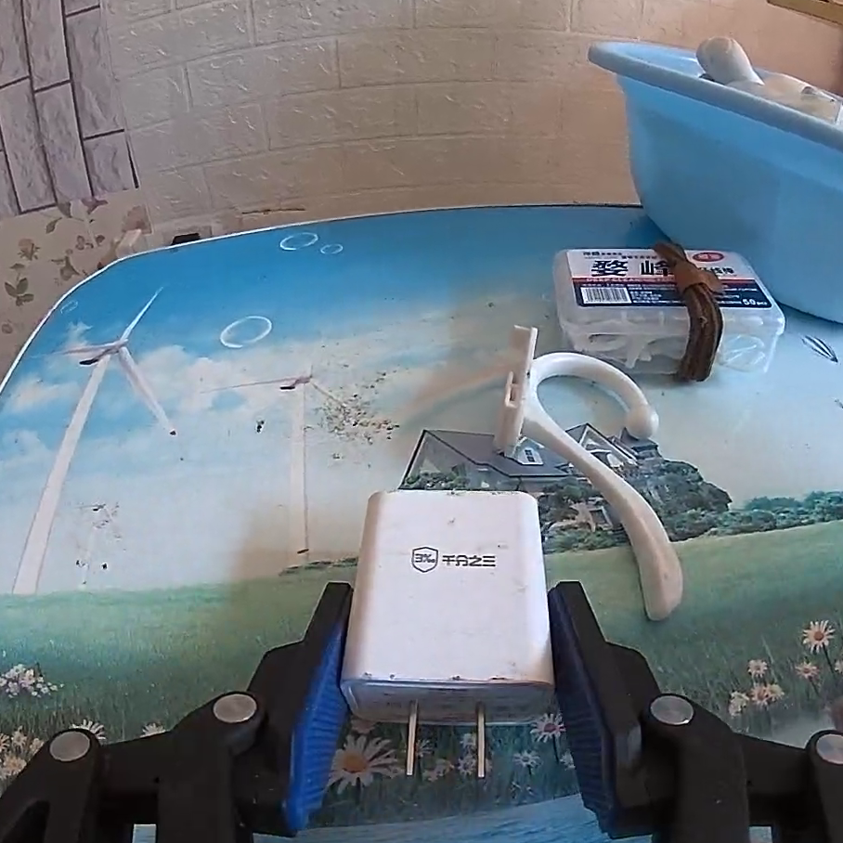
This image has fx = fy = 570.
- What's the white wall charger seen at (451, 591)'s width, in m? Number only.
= 0.037
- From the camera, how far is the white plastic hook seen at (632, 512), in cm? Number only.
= 14.1
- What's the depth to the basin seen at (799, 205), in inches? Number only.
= 7.0
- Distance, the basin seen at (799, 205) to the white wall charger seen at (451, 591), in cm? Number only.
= 19.8
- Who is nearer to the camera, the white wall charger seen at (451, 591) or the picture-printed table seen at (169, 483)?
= white wall charger
